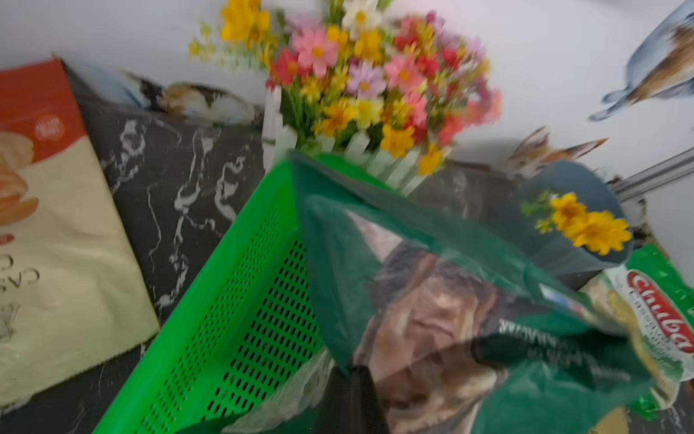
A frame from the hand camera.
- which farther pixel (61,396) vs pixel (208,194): Pixel (208,194).
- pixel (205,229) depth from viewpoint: 33.2 cm.
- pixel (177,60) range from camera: 33.1 cm.
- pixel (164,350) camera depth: 20.9 cm.
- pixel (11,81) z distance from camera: 30.9 cm.
